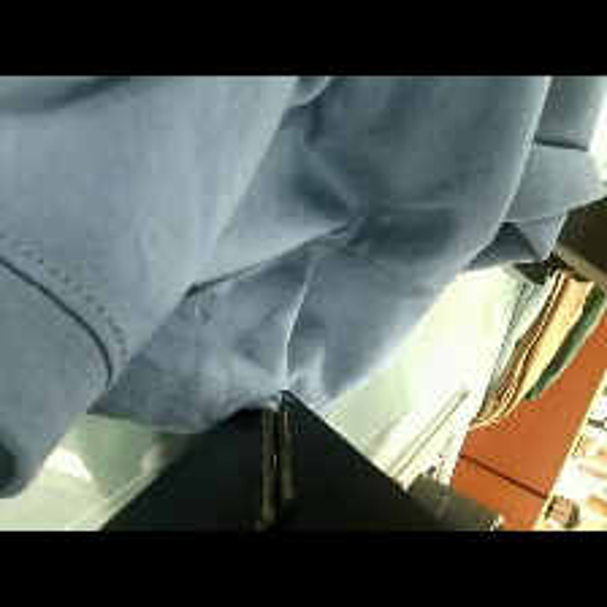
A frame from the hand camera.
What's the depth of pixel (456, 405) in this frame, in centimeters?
64
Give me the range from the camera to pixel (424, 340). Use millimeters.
458
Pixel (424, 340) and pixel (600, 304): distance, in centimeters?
60
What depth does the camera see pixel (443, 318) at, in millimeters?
477
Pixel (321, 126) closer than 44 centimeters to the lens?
yes
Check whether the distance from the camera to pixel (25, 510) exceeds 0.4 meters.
no
